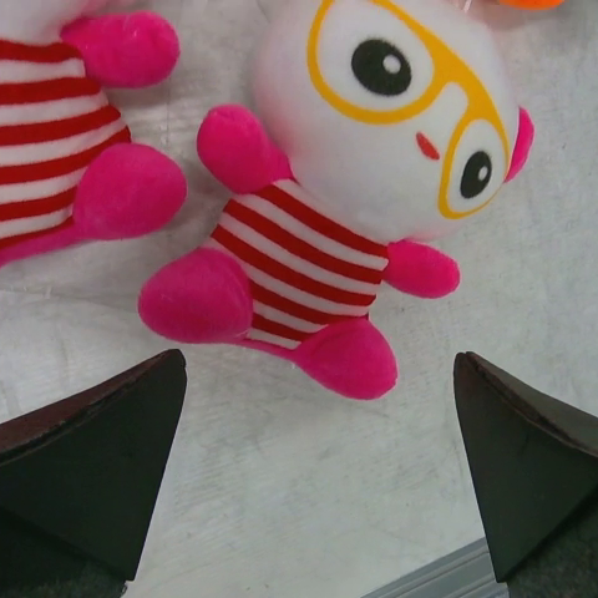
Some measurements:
State whether the shelved pink doll located at (x=391, y=130) appears left or right of the gripper. Use a full sentence.
Answer:
To center on the shelved pink doll located at (x=391, y=130), the arm must translate right.
What is the projected distance from the fingertips to the shelved pink doll located at (x=391, y=130) along the approach direction? Use a full sentence.
Answer:
The forward distance from the fingertips along the tool axis to the shelved pink doll located at (x=391, y=130) is 8.1 centimetres.
How far across, left or right, is the pink-striped doll located at (x=45, y=173) from the jaws? Use a full sentence.
Answer:
The side-to-side move that centers the gripper on the pink-striped doll located at (x=45, y=173) is 9.5 centimetres to the left.
How far away along the pointing direction is the pink-striped doll located at (x=45, y=173) from the gripper fingertips? Use a full sentence.
Answer:
To be level with the pink-striped doll located at (x=45, y=173), the gripper must still advance 5.6 centimetres.
